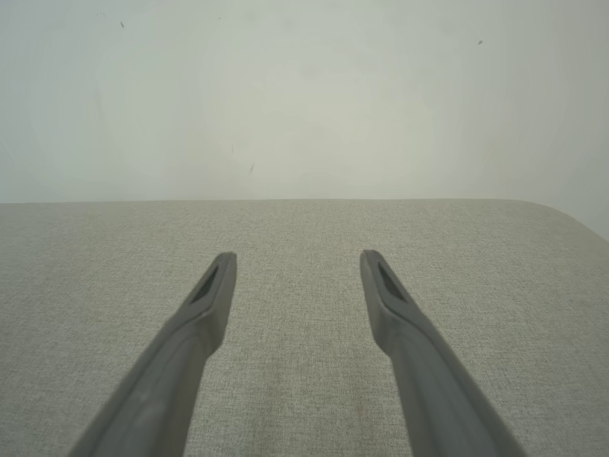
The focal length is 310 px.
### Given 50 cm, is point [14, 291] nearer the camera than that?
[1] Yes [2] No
1

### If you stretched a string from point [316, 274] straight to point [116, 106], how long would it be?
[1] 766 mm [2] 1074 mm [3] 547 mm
3

